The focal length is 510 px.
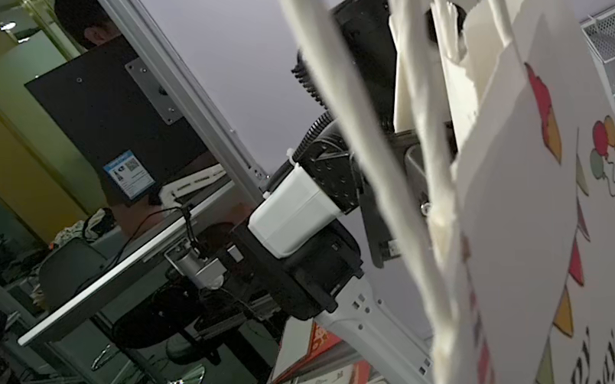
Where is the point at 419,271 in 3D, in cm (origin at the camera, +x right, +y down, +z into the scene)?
(1.7, 1.2, 7.9)

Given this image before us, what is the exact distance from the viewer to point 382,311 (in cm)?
62.6

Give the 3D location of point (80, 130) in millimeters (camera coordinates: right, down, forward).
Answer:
(-335, -97, 977)

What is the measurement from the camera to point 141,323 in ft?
5.726

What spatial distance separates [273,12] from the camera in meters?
0.785

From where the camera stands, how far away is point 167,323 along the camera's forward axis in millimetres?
1732

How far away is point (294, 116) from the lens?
0.856 meters

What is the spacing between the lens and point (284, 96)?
33.22 inches

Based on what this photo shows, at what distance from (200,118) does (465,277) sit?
828 millimetres

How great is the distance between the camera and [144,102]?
0.991 metres

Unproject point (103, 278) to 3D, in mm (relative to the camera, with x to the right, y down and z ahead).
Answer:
(-299, 122, 988)

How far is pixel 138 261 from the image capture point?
1.000 metres

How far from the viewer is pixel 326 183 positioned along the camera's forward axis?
355 millimetres
